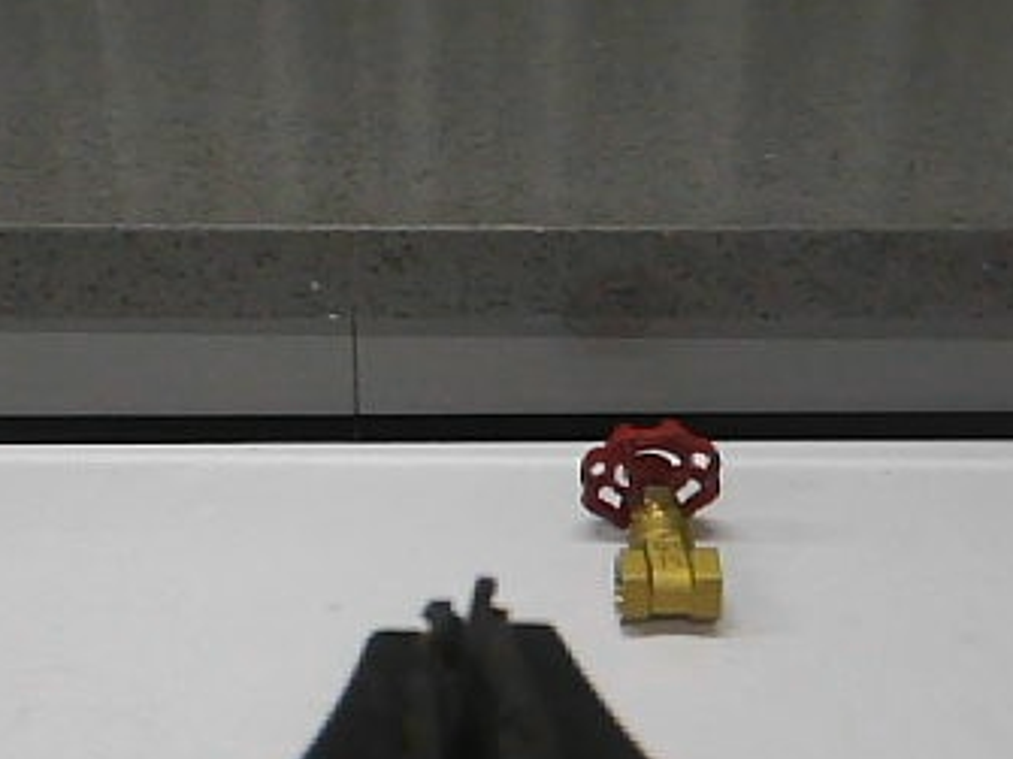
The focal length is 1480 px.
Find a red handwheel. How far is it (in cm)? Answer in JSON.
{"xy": [675, 458], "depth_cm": 54.1}
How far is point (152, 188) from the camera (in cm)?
61.8
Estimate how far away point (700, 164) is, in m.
0.65
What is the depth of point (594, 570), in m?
0.54
